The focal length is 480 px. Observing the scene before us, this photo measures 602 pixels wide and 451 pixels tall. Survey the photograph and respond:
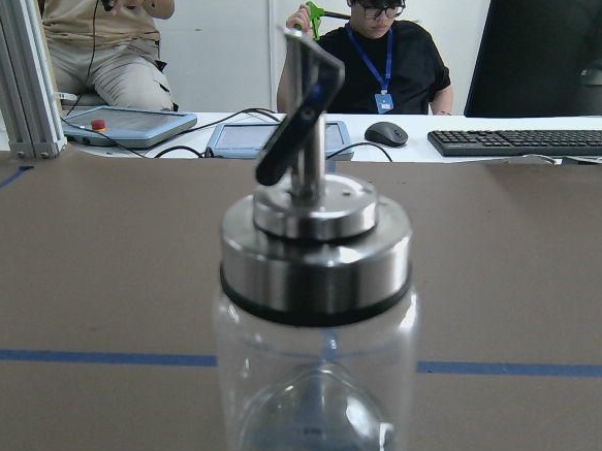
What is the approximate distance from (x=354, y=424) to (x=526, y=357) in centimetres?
20.8

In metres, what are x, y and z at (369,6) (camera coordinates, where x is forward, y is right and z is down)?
(1.511, 0.215, -0.691)

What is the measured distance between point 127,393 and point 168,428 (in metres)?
0.041

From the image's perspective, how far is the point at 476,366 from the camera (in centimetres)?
30.8

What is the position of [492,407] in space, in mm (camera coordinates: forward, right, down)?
(278, 113, 107)

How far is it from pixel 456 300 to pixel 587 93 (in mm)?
570

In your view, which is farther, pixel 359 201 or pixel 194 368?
pixel 194 368

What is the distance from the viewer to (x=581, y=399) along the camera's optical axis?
0.283 metres

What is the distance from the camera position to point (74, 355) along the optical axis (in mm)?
320

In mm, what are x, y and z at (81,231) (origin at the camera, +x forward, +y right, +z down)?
(478, -218, 6)

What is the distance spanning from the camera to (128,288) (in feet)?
1.282

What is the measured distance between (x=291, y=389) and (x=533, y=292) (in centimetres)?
30.4

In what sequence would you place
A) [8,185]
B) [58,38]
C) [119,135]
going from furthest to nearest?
1. [58,38]
2. [119,135]
3. [8,185]

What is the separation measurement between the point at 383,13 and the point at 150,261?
4.516ft

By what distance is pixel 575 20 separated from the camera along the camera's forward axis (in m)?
0.682

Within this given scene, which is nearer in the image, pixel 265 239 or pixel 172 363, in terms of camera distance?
pixel 265 239

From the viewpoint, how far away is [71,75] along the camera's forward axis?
1.598 m

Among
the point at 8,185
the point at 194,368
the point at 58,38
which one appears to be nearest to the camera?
the point at 194,368

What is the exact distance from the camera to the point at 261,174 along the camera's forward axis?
0.122 meters

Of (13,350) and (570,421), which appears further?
(13,350)

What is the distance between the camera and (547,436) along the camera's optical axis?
0.260 meters

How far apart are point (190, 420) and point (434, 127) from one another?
107.2 centimetres

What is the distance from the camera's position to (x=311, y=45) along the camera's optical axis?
0.110m
